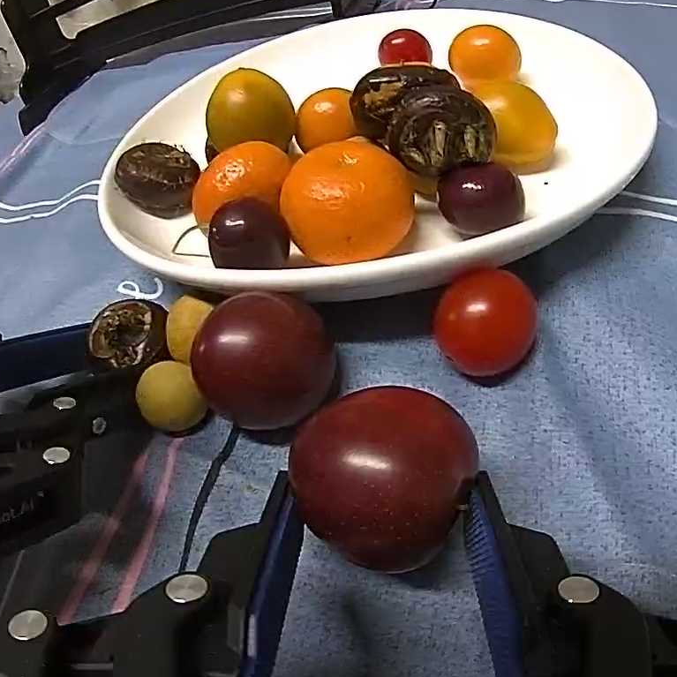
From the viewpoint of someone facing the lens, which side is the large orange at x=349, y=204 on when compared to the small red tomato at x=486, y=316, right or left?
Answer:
Right
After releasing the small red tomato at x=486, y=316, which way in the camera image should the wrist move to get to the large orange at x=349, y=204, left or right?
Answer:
Left
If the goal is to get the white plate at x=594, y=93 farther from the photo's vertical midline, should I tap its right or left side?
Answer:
Left
